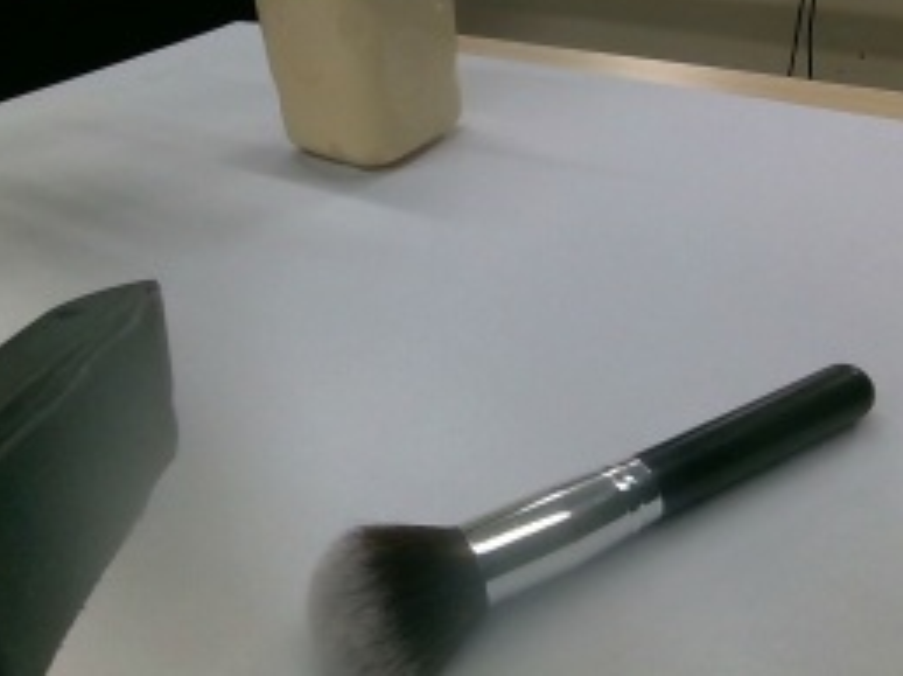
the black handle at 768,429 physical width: 1.6 cm
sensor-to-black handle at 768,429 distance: 20.4 cm
